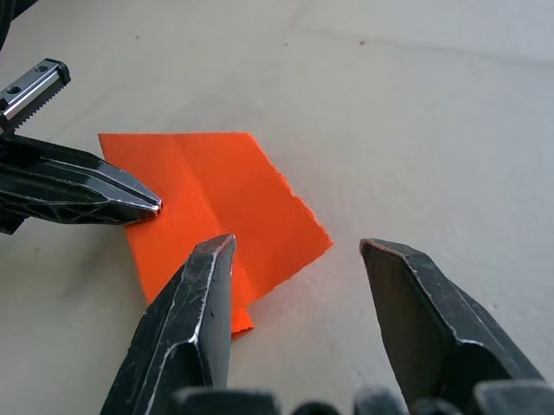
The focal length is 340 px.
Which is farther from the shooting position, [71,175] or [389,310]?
[71,175]

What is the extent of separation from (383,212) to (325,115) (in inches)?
2.77

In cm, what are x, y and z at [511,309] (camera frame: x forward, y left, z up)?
(11.4, -8.0, -3.6)

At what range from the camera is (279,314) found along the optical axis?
138 millimetres

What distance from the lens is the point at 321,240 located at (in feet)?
0.477

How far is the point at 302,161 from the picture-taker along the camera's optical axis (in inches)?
7.00

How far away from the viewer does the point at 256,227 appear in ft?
0.504

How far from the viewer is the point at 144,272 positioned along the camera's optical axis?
145 mm

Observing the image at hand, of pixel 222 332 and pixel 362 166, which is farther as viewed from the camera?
pixel 362 166

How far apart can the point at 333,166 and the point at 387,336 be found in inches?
3.92

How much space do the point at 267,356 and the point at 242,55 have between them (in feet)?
0.668

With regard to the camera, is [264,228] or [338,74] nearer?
[264,228]

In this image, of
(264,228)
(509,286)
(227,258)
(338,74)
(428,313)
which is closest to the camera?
(428,313)

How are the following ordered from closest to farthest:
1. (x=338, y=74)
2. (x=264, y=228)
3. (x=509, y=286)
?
(x=509, y=286) → (x=264, y=228) → (x=338, y=74)

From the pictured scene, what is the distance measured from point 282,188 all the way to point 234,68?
123 mm

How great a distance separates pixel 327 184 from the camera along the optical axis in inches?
6.47

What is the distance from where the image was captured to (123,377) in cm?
5.6

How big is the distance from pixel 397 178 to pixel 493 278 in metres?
0.056

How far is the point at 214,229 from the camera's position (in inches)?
6.14

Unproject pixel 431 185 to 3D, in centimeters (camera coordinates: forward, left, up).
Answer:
(14.8, -6.7, 0.8)

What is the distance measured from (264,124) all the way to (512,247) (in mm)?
137

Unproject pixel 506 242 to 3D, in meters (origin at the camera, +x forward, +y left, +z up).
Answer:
(0.126, -0.086, -0.014)

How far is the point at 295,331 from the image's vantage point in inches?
5.22
